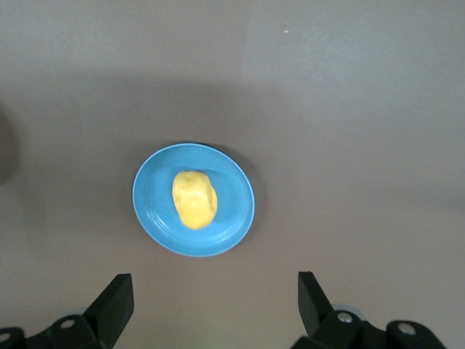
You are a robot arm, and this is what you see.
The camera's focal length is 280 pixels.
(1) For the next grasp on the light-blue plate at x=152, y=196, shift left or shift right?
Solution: Left
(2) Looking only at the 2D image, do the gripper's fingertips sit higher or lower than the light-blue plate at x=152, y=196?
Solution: Lower
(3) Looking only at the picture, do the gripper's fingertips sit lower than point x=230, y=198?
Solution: Yes
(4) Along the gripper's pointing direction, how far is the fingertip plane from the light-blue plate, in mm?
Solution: Around 305 mm
